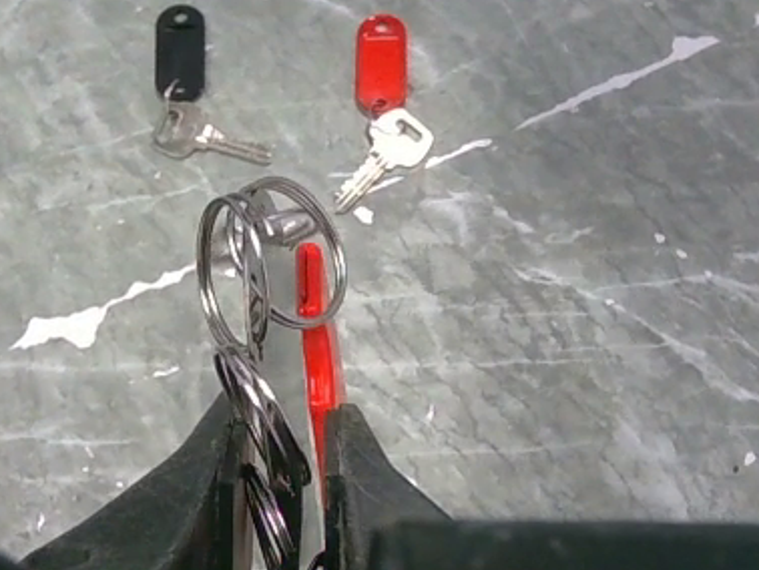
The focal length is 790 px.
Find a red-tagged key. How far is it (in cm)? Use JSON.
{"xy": [384, 37], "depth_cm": 34.5}
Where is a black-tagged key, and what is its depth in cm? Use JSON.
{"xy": [179, 27], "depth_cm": 35.0}
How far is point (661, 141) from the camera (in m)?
0.333
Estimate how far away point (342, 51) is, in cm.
34.8
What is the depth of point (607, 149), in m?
0.333
